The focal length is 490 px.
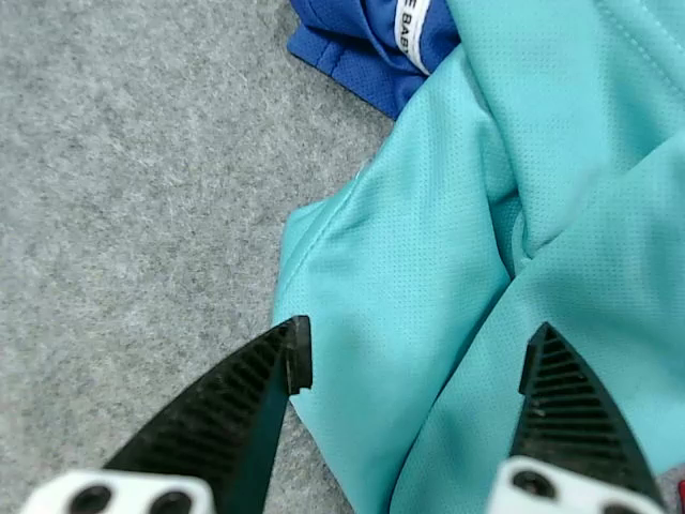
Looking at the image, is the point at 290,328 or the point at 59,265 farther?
the point at 59,265

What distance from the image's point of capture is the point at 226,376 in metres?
0.102

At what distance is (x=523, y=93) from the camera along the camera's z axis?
131 mm

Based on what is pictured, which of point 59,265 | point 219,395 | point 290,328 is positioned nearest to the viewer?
point 219,395

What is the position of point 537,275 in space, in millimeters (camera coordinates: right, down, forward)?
(59, 7, 138)

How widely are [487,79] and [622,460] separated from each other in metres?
0.096

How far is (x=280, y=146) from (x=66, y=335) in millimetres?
95

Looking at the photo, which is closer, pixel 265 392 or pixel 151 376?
pixel 265 392

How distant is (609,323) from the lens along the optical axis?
0.137m

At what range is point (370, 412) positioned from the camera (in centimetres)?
14.9

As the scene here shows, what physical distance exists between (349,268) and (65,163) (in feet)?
0.331

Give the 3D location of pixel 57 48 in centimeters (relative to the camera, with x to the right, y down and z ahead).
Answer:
(-9.2, -6.8, 16.4)

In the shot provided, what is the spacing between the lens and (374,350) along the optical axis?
147mm

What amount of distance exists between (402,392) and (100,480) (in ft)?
0.312

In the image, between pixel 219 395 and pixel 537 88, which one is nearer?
pixel 219 395

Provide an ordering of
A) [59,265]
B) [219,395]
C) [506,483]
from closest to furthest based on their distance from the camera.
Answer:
[506,483] → [219,395] → [59,265]

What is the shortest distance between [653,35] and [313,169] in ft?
0.339

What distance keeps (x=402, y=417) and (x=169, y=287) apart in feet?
0.284

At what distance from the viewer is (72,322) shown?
16.1 cm

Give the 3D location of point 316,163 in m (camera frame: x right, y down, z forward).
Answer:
(-0.005, -0.031, 0.170)

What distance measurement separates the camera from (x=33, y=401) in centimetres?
15.8

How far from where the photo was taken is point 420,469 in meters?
0.152

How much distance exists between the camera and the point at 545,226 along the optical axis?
0.451ft
